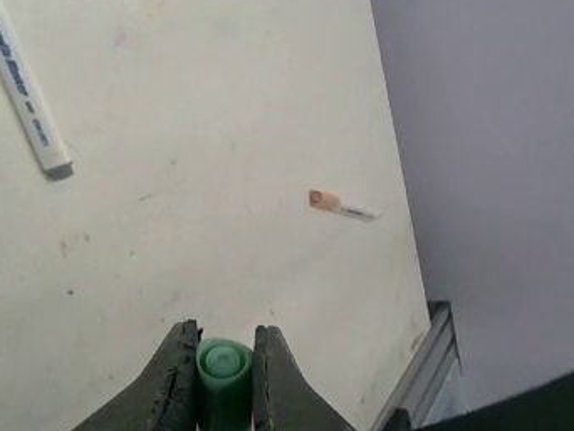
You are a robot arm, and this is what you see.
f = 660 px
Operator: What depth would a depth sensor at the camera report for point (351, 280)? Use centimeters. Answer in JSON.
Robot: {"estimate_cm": 56.9}
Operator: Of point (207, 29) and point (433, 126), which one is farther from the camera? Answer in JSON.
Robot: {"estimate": "point (433, 126)"}
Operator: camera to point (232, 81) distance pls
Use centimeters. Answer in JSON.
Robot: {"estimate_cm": 42.9}
